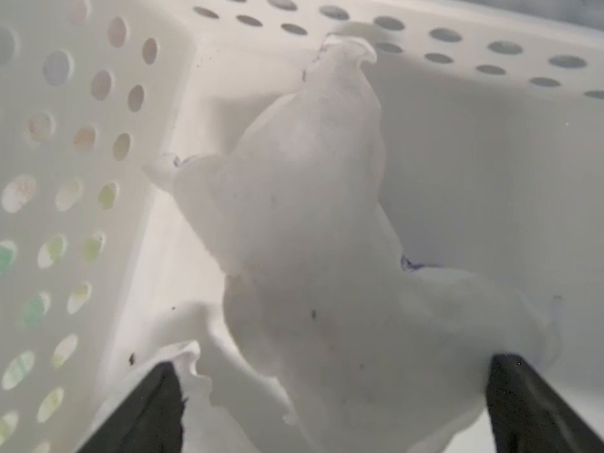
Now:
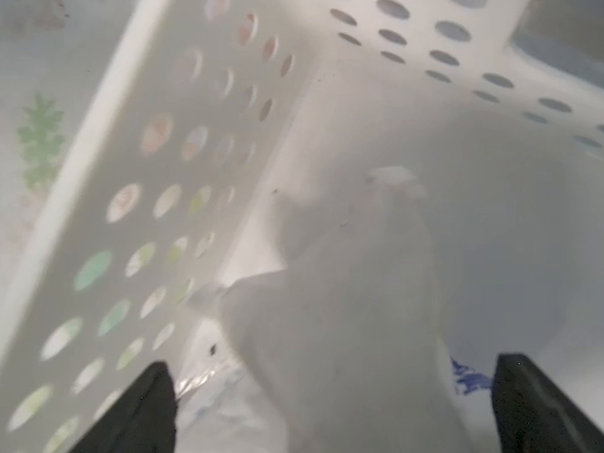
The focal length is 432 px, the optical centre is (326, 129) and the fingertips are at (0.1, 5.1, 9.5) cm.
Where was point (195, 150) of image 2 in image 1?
[42, 138]
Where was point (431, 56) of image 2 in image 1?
[272, 6]
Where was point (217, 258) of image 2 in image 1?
[118, 260]
